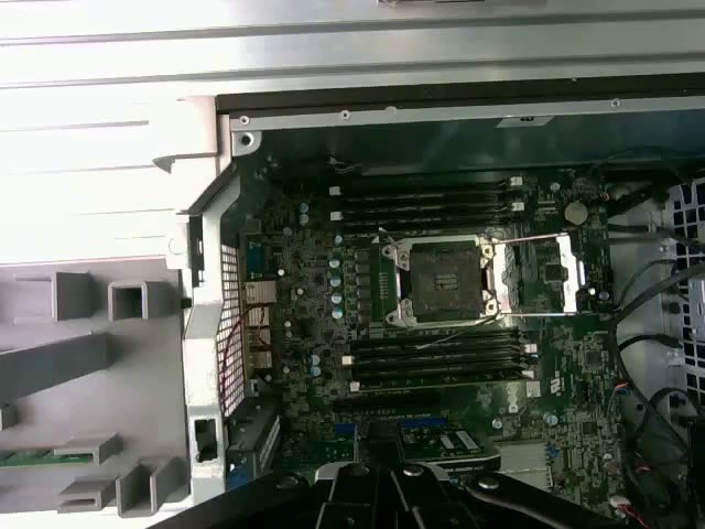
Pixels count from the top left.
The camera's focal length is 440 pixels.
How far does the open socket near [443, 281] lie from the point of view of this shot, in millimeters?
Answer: 362 millimeters.
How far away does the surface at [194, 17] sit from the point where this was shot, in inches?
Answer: 15.3 inches.
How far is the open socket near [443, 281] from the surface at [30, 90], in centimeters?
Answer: 39.8 centimeters.
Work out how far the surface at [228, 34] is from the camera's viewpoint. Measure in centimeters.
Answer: 38.8 centimeters.
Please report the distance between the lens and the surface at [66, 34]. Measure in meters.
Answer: 0.385 meters.
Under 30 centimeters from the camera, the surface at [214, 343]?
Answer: Yes.
